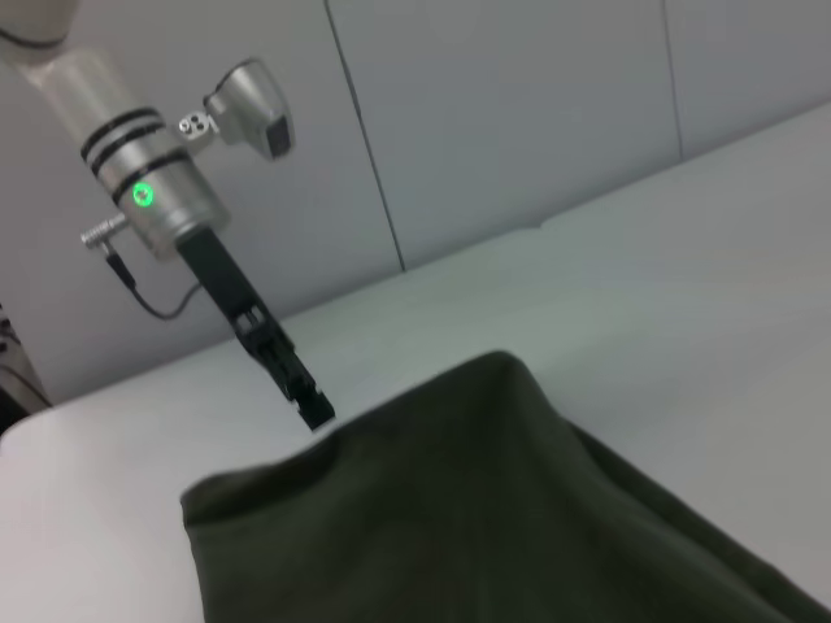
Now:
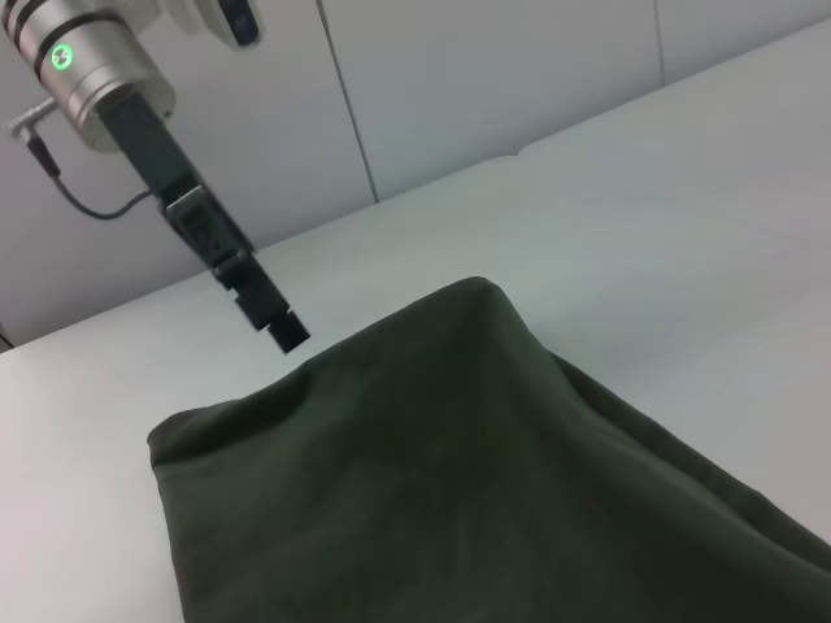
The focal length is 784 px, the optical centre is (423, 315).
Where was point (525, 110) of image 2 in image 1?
[546, 184]
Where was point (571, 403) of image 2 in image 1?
[591, 472]
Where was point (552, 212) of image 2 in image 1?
[572, 283]
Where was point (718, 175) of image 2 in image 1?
[734, 252]
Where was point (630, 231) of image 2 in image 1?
[648, 304]
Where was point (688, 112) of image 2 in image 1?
[705, 188]
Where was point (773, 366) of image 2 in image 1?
[786, 441]
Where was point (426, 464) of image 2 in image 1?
[449, 529]
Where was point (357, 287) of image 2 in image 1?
[383, 353]
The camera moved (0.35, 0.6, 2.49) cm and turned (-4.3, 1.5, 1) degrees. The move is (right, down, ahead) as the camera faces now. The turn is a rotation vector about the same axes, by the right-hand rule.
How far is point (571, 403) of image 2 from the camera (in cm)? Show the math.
Same point in image 1: (591, 472)
Lens distortion: small
With the camera's turn undone = (591, 472) rotated by (4.3, -1.5, -1) degrees = (570, 408)
Parallax in y = 408 - 403 = 5 px, too small to triangulate
Estimated depth ≈ 44.7 cm
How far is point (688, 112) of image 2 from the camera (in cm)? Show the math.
Same point in image 1: (705, 188)
Lens distortion: small
With the camera's turn undone = (705, 188) rotated by (4.3, -1.5, -1) degrees = (683, 123)
Parallax in y = 123 - 112 = 11 px
Pixels from centre = 123 - 315 = -192 px
Depth = (focal length × move down - pixels from centre × move ahead) / parallax = (784 × 0.6 - (-192) × 2.49) / 11 = (470.4 - (-478.08)) / 11 = 948.48 / 11 = 86.2 cm
